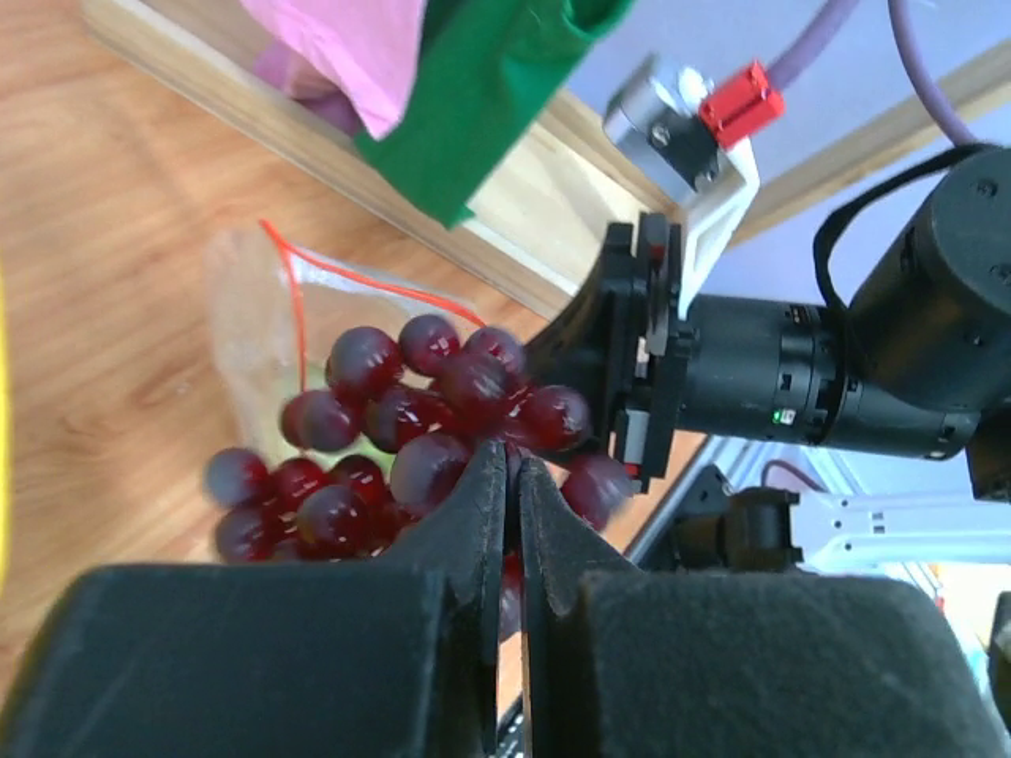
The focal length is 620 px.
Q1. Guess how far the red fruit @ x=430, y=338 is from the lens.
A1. Roughly 20.0 cm.

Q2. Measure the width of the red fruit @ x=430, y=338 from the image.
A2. Roughly 1.9 cm.

